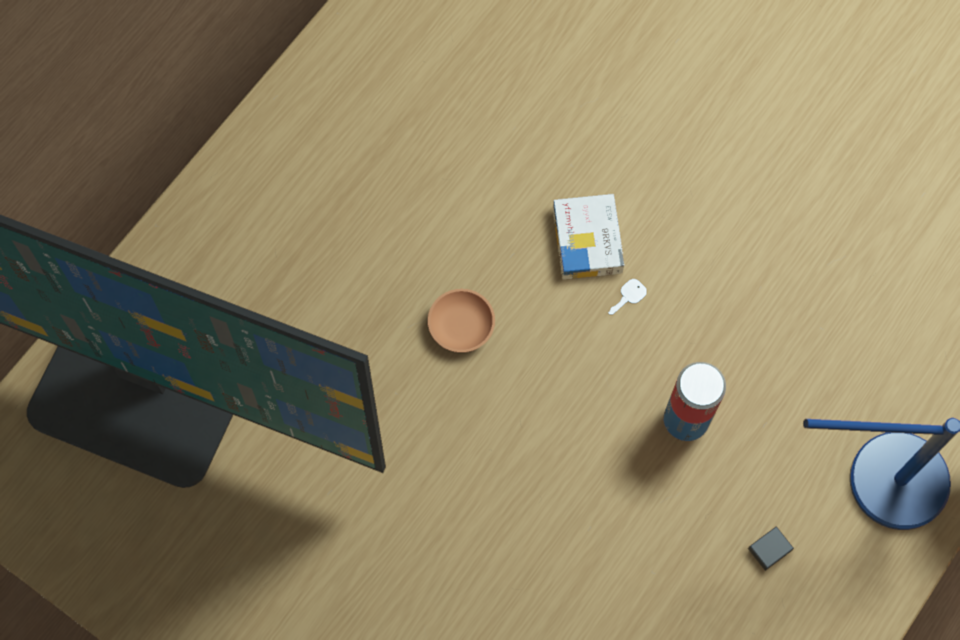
i wonder if the box at column 588, row 236 is wider than 0.04 meters
Answer: yes
Which sits in front relative to the camera, the monitor or the box at column 588, row 236?
Answer: Of the monitor and the box at column 588, row 236, the camera is closer to the monitor.
camera to the block at column 770, row 548 distance pls
Answer in m.
Answer: The z-distance from the camera to the block at column 770, row 548 is 1.88 meters.
Let me know the depth of the key. Answer in m.
Answer: Along the camera's viewing axis, the key is 1.99 meters out.
